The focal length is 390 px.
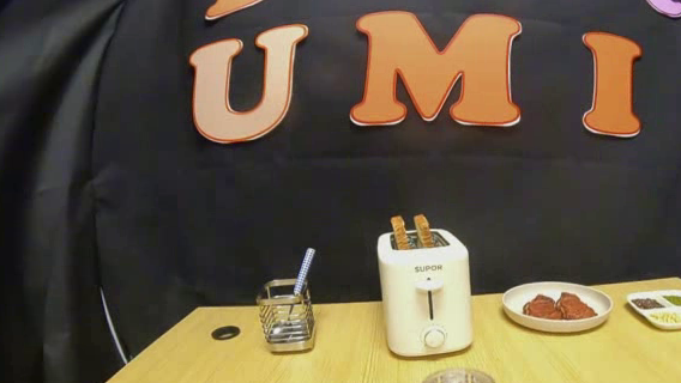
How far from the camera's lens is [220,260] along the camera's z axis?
2.706ft

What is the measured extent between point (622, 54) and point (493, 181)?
480 millimetres

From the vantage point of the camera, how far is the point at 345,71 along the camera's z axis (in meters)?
0.765

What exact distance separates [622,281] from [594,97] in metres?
0.486

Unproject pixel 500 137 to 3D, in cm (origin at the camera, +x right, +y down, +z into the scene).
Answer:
(30.2, -13.2, 72.1)

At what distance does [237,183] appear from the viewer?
0.810 metres

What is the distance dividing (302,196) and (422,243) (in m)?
0.329

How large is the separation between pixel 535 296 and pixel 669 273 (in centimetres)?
43.9

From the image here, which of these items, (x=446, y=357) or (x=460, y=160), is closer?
(x=446, y=357)

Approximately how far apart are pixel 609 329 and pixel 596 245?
325 mm

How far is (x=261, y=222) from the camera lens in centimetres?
80.3

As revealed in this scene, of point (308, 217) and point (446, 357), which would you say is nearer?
point (446, 357)

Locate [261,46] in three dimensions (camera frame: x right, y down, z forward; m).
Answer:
(-0.194, -0.363, 0.797)

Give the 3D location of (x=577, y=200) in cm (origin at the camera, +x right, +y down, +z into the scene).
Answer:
(47.6, 0.5, 70.0)

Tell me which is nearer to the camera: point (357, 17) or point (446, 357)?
point (446, 357)

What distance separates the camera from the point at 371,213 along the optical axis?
2.496ft

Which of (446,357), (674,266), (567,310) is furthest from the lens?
(674,266)

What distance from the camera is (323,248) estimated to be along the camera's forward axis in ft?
2.561

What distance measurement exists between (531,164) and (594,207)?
177 millimetres

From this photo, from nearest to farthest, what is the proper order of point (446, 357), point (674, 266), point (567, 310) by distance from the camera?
point (446, 357), point (567, 310), point (674, 266)

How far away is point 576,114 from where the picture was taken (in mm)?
700

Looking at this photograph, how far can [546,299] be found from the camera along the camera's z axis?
1.817ft

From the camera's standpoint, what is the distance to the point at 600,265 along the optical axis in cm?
69.1
